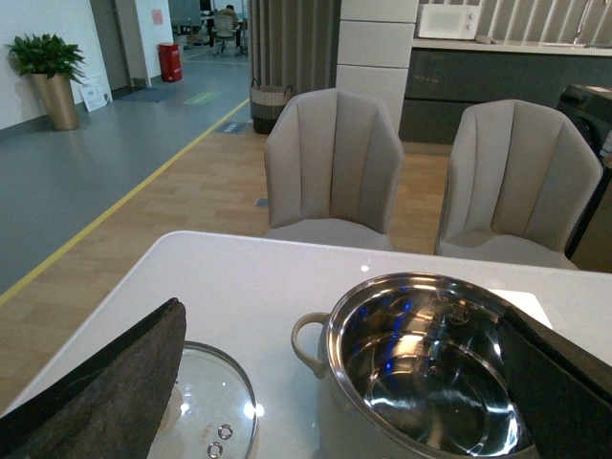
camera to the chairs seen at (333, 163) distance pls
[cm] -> Roughly 141.8 cm.
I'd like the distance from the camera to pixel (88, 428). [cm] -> Looks like 6.2 cm.
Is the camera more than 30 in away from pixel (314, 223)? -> Yes.
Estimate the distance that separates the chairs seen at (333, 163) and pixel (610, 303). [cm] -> roughly 95.0 cm
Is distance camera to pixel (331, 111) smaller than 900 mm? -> No.
